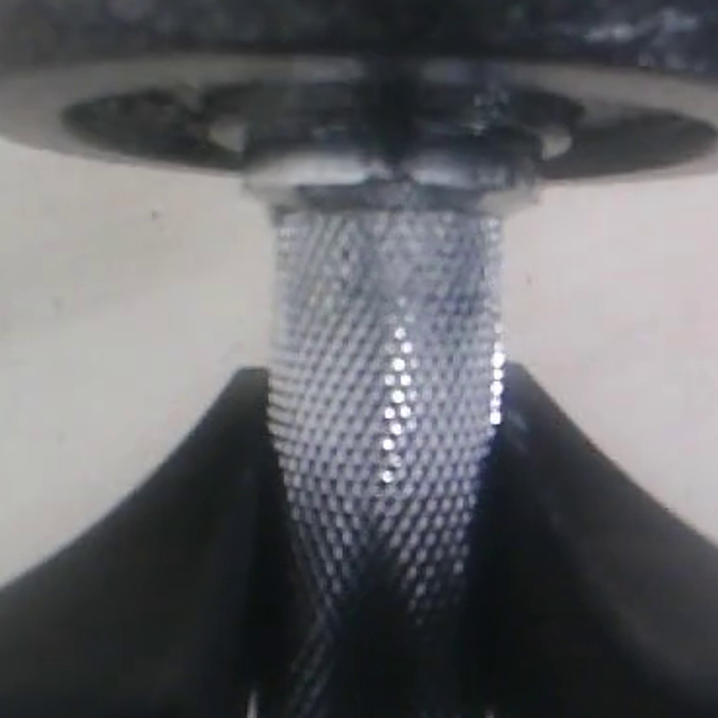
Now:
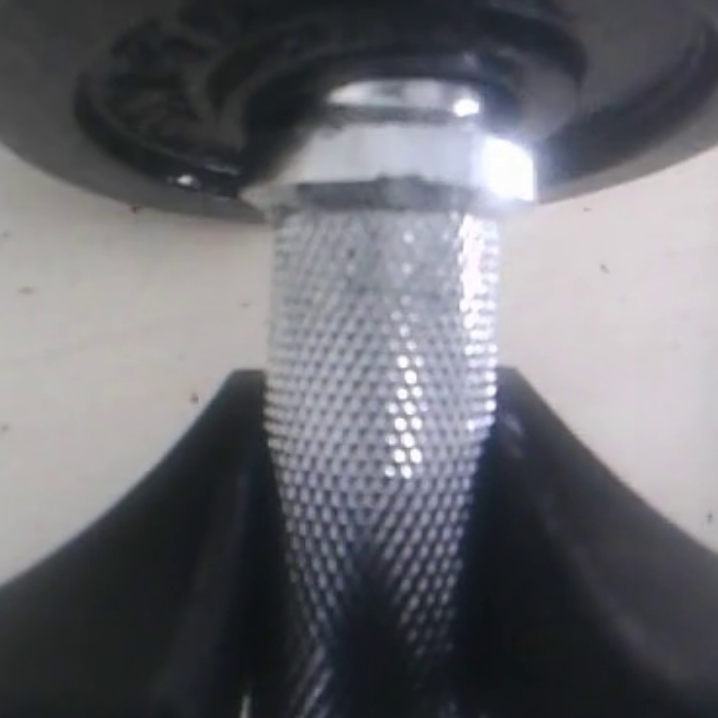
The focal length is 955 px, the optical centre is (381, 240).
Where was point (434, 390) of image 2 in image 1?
moved
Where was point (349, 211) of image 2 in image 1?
moved
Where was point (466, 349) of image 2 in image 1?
moved
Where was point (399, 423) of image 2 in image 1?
moved
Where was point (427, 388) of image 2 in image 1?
moved
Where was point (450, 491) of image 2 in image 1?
moved
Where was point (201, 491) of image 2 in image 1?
on the gripper
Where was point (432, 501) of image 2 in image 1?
moved
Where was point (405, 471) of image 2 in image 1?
moved
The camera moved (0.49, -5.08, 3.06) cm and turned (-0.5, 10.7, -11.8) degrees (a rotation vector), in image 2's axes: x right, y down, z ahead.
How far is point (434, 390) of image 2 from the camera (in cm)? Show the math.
In image 1: it moved, so can't triangulate
Depth ≈ 9.3 cm
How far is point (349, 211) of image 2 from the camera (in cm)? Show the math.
In image 1: it moved, so can't triangulate
Depth ≈ 9.1 cm
